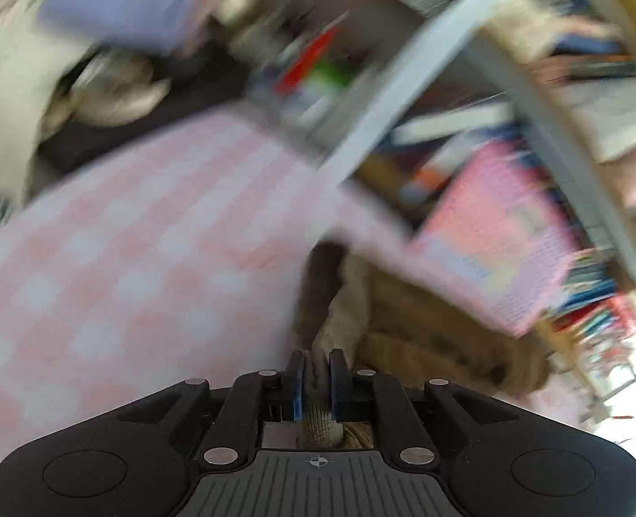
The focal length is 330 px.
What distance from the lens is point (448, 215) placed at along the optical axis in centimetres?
46.5

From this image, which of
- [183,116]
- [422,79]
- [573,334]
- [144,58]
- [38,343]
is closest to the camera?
[38,343]

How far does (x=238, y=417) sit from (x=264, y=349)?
0.555 feet

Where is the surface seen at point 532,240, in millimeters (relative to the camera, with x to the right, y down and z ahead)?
(369, -36, 492)

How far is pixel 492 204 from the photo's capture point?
467mm

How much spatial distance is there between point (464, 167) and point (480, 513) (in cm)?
49.4

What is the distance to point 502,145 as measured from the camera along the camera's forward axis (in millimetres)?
476

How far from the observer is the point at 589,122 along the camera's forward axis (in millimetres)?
347

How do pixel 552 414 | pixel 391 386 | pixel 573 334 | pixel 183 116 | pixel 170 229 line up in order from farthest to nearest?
pixel 573 334 → pixel 552 414 → pixel 183 116 → pixel 170 229 → pixel 391 386

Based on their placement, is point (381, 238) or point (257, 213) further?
point (381, 238)

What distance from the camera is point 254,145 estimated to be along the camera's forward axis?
41.6cm

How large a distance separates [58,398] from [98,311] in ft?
0.210

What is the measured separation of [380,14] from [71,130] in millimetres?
625

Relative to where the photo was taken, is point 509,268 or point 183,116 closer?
point 183,116

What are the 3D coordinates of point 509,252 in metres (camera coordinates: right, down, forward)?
(0.318, -0.014, 0.494)

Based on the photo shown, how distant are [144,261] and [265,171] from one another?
0.208 m

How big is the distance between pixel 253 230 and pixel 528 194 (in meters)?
0.443

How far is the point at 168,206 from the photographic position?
0.884 feet

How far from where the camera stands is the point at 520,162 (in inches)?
18.93

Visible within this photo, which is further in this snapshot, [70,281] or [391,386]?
[70,281]

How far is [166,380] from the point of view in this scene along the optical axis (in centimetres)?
18.1

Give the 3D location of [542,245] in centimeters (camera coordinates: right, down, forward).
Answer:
(39.5, -2.8, 49.7)

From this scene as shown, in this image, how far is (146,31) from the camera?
0.792ft
